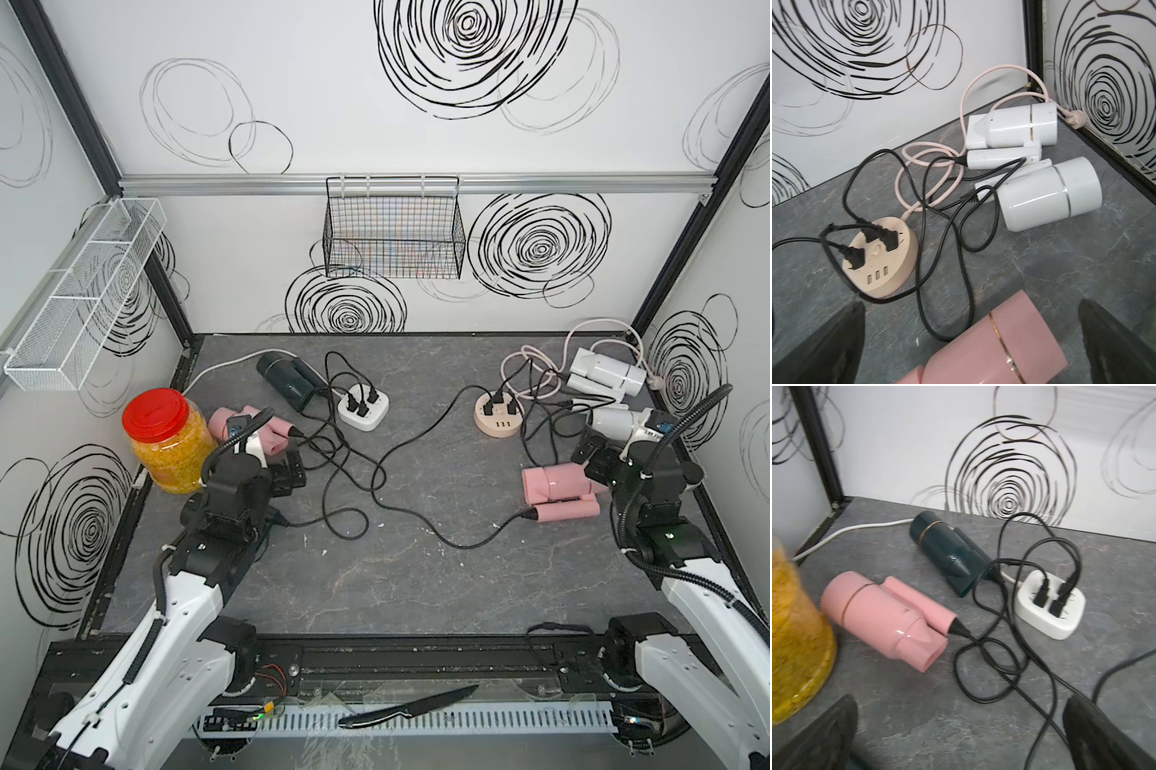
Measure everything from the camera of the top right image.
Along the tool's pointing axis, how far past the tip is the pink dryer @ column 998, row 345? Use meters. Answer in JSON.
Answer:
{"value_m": 0.05}
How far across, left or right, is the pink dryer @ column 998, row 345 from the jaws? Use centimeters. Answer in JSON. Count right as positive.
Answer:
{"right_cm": 2}
